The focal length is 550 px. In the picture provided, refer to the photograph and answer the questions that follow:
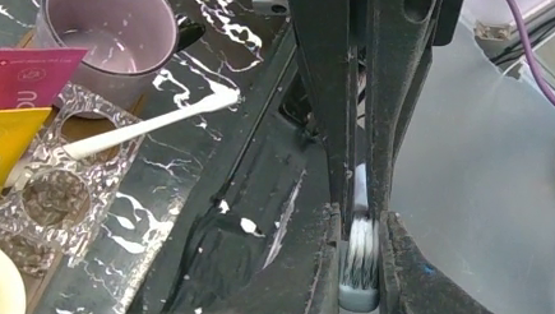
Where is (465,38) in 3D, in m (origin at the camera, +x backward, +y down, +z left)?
(-0.821, -0.183, -0.291)

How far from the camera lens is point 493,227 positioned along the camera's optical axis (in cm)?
69.9

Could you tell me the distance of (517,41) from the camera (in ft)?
2.718

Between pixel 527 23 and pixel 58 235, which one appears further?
pixel 527 23

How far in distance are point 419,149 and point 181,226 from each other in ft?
1.063

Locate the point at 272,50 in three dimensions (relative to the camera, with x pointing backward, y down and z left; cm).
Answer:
(-61.9, -11.8, 0.4)

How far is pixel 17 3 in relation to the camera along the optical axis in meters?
0.494

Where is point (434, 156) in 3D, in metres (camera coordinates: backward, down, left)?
(-0.691, -0.001, -0.203)

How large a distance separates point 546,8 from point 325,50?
29.01 inches

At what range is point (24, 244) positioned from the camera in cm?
36.5

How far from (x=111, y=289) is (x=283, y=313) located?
1.311 feet

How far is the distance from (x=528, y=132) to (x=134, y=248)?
0.630 meters

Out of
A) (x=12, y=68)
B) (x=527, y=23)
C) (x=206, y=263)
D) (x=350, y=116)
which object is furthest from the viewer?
(x=527, y=23)

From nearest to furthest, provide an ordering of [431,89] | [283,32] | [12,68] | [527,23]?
[12,68]
[283,32]
[431,89]
[527,23]

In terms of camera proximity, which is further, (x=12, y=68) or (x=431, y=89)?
(x=431, y=89)

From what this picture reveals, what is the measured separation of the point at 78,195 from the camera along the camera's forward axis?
357mm

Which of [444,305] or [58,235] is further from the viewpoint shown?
[58,235]

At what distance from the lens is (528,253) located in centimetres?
72.0

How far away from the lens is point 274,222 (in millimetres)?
542

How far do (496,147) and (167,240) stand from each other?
50.1 centimetres

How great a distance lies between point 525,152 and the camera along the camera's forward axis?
2.626ft

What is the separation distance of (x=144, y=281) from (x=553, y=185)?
0.636 metres

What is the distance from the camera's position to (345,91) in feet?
0.539
